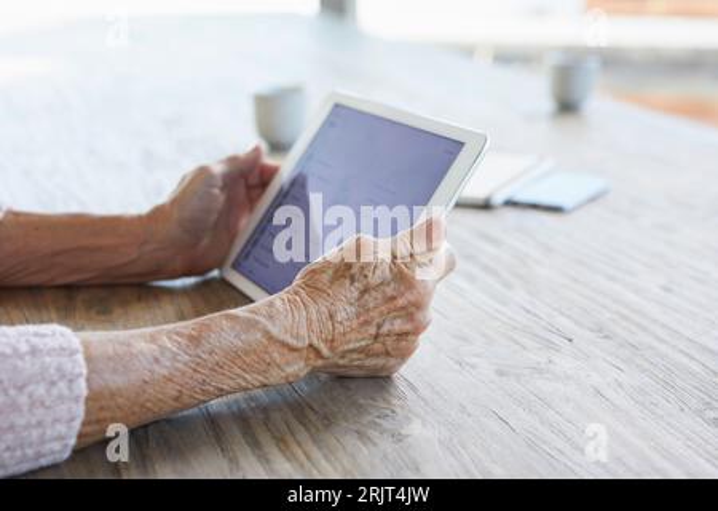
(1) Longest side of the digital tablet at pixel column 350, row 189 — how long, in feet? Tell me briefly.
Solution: About 0.8 feet.
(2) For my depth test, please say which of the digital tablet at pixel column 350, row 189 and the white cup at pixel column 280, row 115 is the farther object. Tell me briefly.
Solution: That would be the white cup.
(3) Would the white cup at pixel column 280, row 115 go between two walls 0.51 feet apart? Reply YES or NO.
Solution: YES
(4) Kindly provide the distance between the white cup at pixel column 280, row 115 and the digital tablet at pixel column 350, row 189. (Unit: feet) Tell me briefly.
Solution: Around 2.0 feet, point to point.
